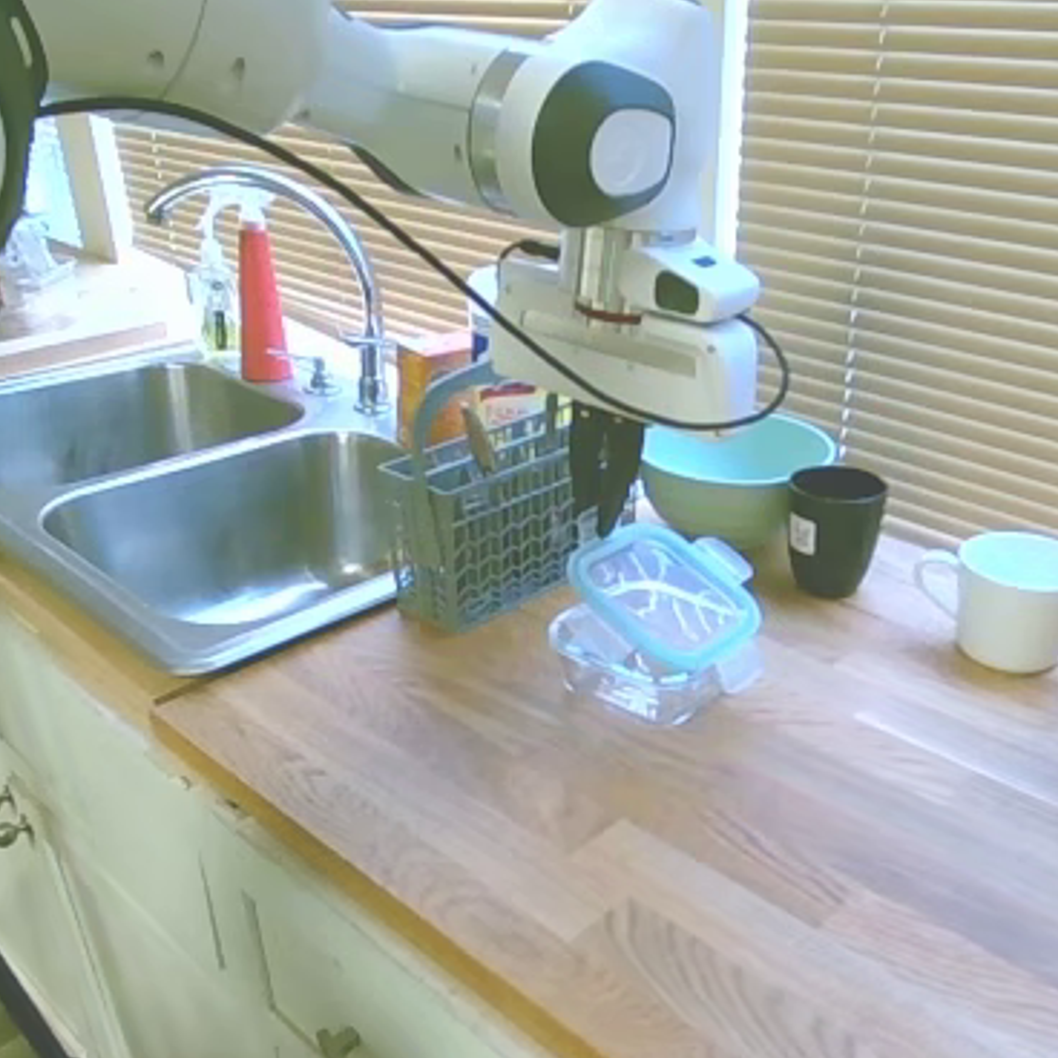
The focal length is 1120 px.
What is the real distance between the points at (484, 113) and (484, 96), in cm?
0.9
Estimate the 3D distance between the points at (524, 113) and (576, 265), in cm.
13.3
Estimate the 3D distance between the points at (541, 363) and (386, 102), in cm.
20.5
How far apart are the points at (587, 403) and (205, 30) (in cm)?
40.5
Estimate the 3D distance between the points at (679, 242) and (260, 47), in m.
0.330
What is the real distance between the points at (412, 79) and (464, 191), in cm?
6.3
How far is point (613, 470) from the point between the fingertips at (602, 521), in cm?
5.1
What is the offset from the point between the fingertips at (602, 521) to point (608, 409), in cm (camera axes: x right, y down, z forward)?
0.4, -7.1, -5.5
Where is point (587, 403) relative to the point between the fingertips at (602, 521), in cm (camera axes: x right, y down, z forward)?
-1.0, -7.7, -4.7
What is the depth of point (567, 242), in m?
0.702
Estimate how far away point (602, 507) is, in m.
0.801
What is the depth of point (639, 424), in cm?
76.0
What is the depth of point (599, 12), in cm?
60.7
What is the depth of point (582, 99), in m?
0.570
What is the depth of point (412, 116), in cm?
61.7
